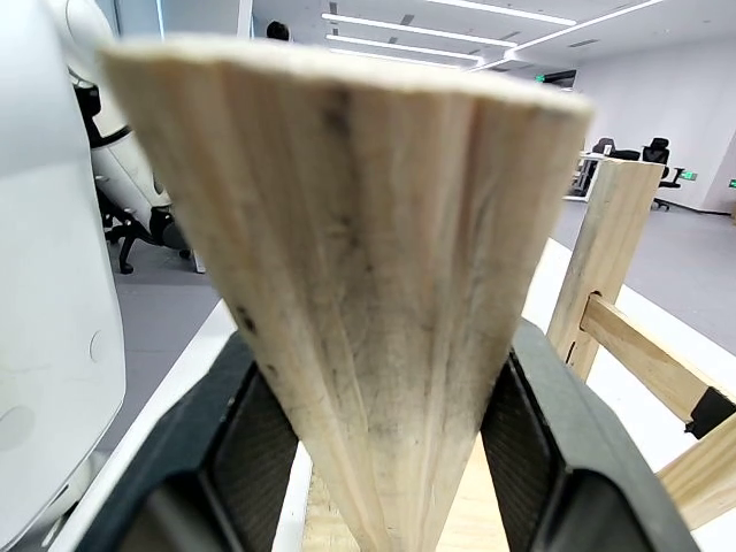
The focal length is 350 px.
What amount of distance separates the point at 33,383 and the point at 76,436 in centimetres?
5.3

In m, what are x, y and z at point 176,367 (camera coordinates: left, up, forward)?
(0.208, -0.076, 0.355)

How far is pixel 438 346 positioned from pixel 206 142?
0.04 m

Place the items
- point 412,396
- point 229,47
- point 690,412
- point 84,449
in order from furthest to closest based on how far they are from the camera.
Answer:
point 84,449 > point 690,412 > point 412,396 > point 229,47

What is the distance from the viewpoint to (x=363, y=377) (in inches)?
2.34

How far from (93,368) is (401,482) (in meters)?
0.24

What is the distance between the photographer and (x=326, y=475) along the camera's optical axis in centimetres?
8.2

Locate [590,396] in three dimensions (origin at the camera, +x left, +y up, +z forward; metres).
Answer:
(-0.035, -0.017, 0.059)

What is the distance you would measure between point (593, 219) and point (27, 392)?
35.8 cm

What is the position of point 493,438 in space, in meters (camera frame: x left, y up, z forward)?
(-0.024, -0.031, 0.073)

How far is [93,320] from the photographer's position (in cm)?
22.8

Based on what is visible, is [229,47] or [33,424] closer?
[229,47]

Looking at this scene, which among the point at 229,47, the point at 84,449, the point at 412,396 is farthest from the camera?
the point at 84,449

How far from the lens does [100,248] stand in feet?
0.77

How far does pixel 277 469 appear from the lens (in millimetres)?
71

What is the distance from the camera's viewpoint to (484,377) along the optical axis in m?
0.06

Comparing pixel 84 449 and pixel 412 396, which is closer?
pixel 412 396

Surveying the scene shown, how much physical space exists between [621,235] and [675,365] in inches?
3.90

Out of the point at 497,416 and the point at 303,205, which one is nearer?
the point at 303,205

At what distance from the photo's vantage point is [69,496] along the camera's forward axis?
0.23m

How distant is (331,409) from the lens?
65 mm

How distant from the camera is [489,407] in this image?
0.07m

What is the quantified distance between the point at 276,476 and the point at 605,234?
0.865ft
